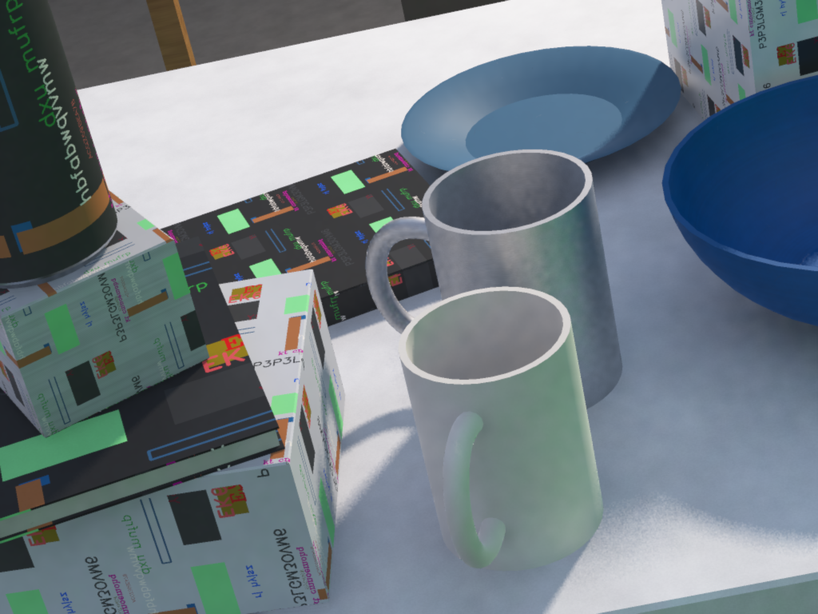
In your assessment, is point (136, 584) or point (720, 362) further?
point (720, 362)

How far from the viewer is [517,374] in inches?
26.50

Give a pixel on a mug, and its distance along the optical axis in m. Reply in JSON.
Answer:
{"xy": [503, 427], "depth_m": 0.683}

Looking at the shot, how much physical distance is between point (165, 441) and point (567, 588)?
0.168 m

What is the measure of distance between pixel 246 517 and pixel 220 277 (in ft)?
0.854

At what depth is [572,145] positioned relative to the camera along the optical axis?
1018mm

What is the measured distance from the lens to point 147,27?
378.8 centimetres

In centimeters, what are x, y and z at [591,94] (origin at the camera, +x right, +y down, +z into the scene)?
(10.9, -12.7, 106.9)

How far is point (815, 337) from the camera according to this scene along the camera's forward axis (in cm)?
81.7

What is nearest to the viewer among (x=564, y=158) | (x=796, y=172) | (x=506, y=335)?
(x=506, y=335)

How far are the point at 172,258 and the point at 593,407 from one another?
208 mm

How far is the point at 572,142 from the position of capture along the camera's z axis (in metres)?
1.022

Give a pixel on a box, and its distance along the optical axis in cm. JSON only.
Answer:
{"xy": [100, 328], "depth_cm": 71.2}

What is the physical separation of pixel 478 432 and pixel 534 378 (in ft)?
0.097

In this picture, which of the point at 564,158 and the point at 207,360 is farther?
the point at 564,158

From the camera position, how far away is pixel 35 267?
27.36 inches

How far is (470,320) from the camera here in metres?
0.735

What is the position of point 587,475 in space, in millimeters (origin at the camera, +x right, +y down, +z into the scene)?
(72, 67, 718)

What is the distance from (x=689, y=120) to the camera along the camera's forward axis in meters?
1.026
